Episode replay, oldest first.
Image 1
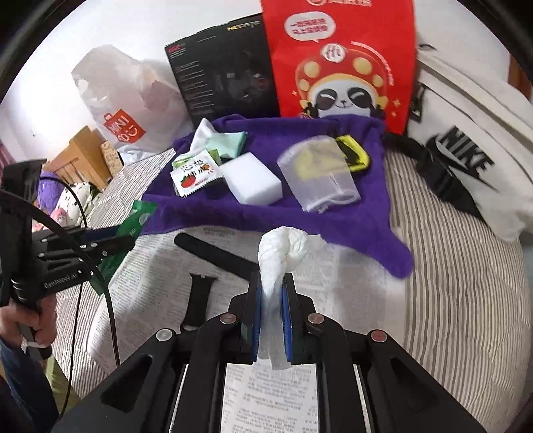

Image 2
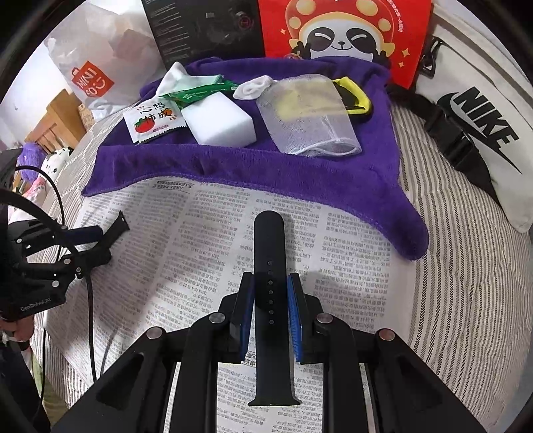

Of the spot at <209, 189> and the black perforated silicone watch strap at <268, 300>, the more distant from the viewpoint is the spot at <209, 189>.
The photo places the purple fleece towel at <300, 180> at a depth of 14.4 cm.
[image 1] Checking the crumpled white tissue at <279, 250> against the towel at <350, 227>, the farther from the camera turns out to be the towel.
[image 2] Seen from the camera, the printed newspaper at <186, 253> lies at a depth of 15.1 cm.
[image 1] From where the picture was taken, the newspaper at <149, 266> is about 23.9 cm away.
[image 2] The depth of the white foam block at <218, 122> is 16.5 cm.
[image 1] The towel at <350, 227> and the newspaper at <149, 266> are 25.2 cm apart.
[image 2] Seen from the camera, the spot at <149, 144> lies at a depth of 16.4 cm.
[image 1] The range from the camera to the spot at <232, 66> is 28.0 cm.
